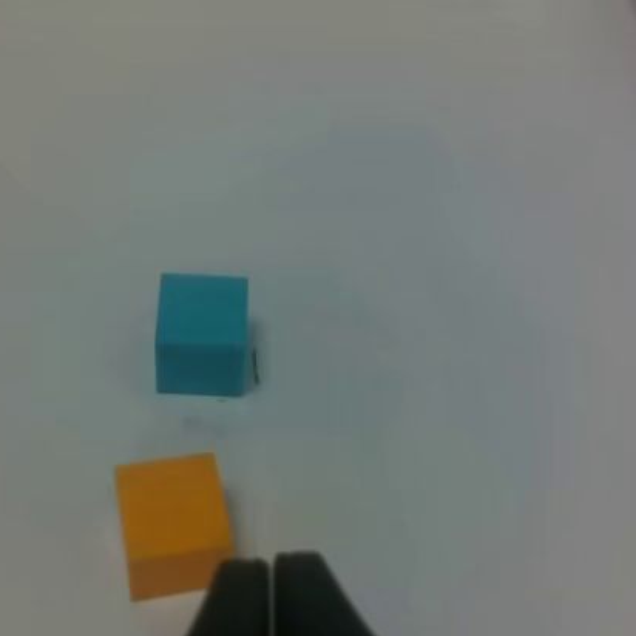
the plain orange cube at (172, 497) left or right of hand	left
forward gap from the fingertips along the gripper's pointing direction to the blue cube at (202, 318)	30 cm
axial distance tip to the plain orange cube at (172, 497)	22 cm
